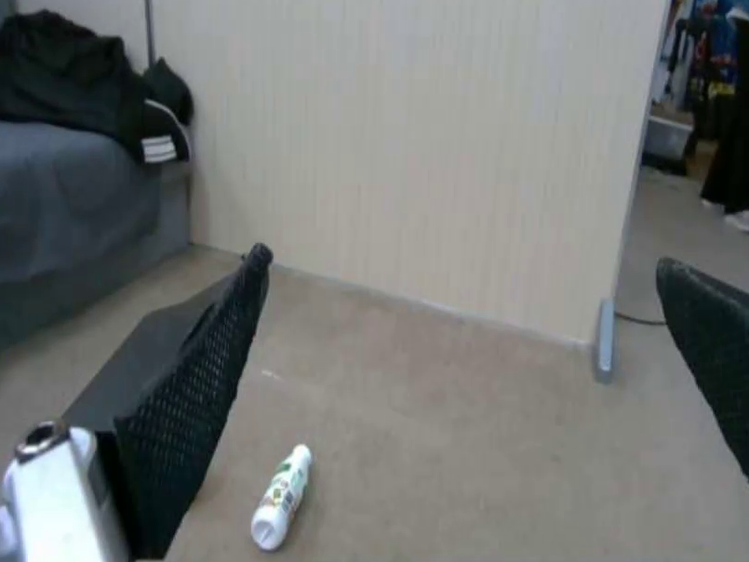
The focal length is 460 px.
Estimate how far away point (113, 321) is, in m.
1.006
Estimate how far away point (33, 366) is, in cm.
86.1
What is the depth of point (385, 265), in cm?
124.2
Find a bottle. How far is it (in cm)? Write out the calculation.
Location: (282, 498)
Opposite edges: (266, 489), (300, 504)
Apparent span = sqrt((300 - 266)^2 + (504 - 489)^2) = 37 px
Actual span: about 5.1 cm
Distance = focal length * actual span / apparent span = 460 * 5.1 / 37 = 63.4 cm
